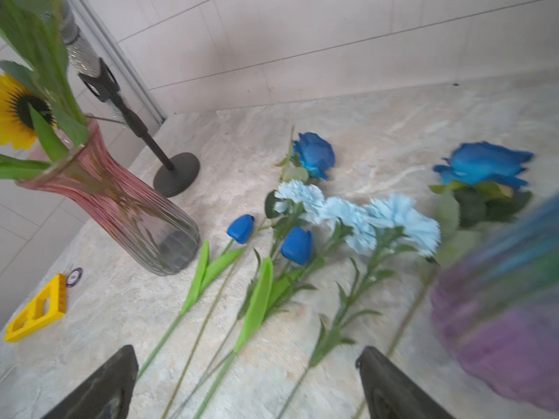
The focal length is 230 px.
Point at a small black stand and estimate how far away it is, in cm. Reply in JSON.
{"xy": [176, 175], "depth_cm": 51.9}
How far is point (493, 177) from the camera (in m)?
0.23
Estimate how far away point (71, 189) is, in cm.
25.2
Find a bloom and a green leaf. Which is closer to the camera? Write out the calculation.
Bloom: pixel (316, 157), depth ~ 33.7 cm
Green leaf: pixel (255, 313), depth ~ 26.7 cm
Compare the depths: 26.7 < 33.7
Answer: green leaf
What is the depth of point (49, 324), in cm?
44.3
